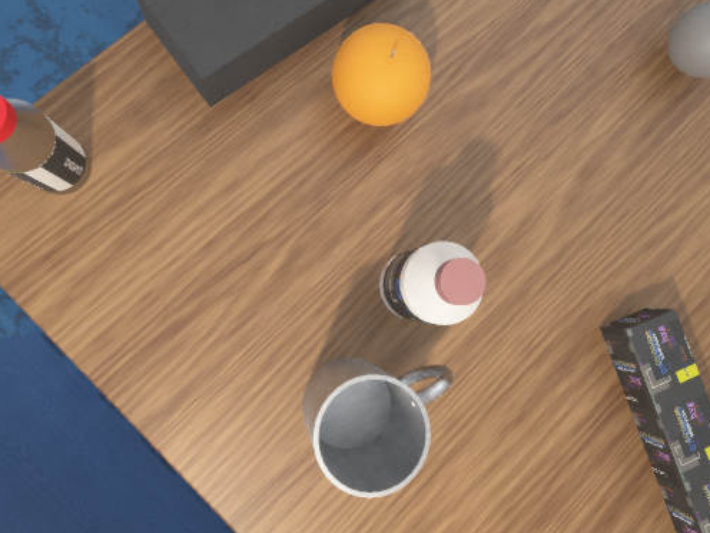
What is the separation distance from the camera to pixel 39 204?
0.44m

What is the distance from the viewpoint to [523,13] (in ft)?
1.67

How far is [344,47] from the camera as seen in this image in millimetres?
424

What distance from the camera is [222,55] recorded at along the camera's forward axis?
401 millimetres

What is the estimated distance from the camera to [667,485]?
1.604 ft

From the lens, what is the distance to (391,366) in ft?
1.55

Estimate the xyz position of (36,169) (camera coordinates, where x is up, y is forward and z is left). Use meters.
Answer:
(0.062, 0.365, 0.204)

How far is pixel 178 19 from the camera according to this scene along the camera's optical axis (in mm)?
397

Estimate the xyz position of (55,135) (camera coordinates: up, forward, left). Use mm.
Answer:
(84, 366, 193)

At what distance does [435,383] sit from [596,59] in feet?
1.14

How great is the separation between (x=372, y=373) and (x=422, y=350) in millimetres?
118

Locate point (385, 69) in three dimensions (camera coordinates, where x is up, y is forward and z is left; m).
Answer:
(0.144, 0.410, -0.023)

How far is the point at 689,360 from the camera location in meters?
0.47

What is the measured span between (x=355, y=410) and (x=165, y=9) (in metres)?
0.33

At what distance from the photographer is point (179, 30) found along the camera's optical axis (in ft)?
1.30
